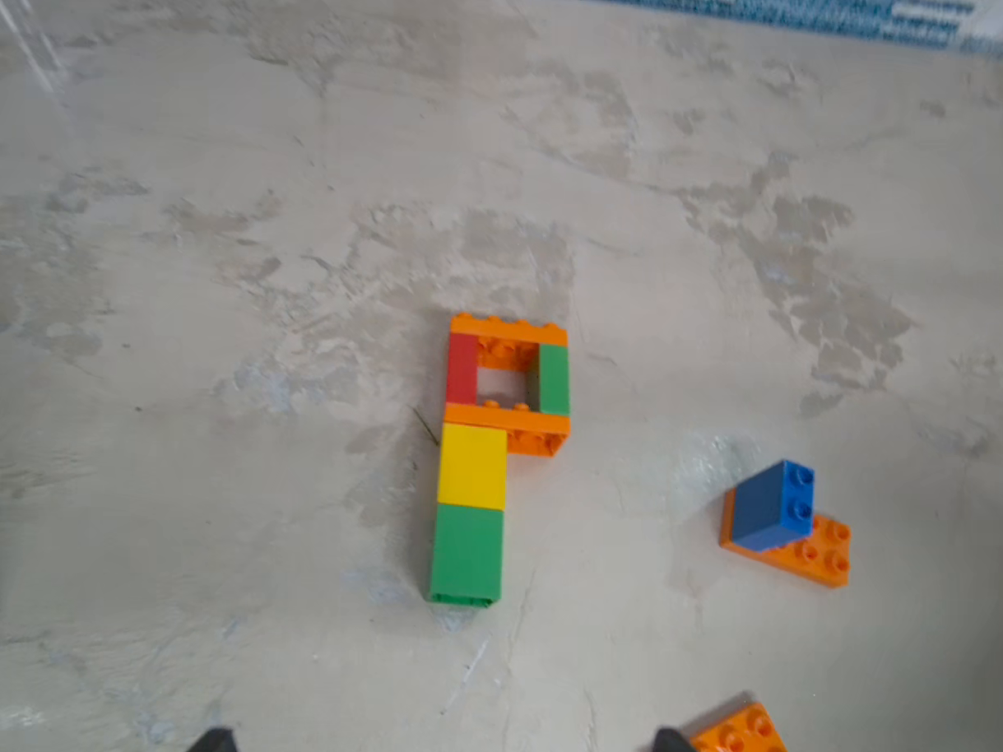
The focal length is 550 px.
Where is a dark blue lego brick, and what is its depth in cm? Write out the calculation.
Pixel: (771, 520)
Edge pixels: (770, 548), (774, 465)
Apparent size = √((774 − 770)² + (548 − 465)²) = 83 px
Physical size ≈ 3.9 cm
Distance from the camera = focal length × physical size ÷ apparent size = 550 × 3.9 ÷ 83 = 25.8 cm
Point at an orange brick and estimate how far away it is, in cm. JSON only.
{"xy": [738, 746], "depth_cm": 25.2}
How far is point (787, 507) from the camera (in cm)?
26.1
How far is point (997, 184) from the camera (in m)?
0.422
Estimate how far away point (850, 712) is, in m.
0.270
